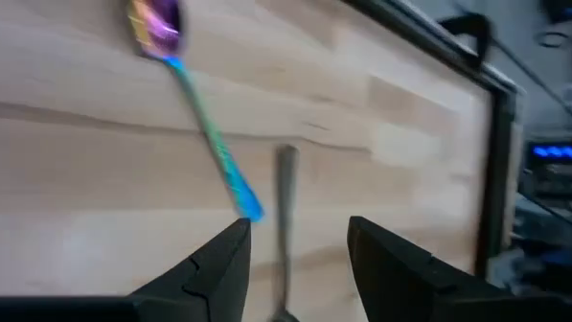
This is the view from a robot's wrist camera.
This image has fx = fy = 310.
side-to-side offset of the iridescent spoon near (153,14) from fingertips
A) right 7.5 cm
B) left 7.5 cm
B)

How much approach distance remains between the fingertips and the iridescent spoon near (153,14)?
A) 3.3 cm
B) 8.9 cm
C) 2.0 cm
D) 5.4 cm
B)

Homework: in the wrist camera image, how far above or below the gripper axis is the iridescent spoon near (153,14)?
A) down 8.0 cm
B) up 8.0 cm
B)

